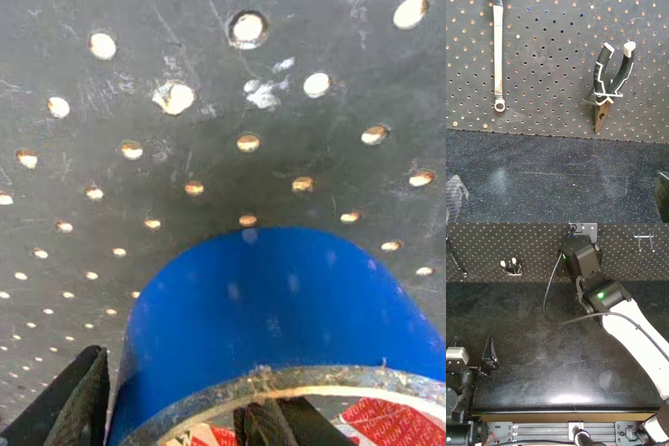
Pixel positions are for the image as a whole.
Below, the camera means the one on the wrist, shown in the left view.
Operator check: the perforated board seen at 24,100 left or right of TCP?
Left
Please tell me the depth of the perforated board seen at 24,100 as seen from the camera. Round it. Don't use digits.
Eight centimetres
